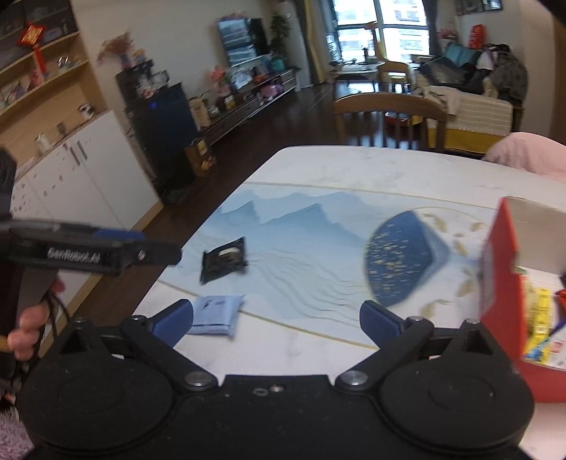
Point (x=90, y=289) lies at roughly 1.58m from the camera.
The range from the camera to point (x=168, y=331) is 0.10m.
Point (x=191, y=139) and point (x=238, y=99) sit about 1.02m from each other.
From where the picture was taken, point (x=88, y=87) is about 1.41m away.
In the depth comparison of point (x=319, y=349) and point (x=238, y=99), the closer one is point (x=319, y=349).
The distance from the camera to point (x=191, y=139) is 2.24m.
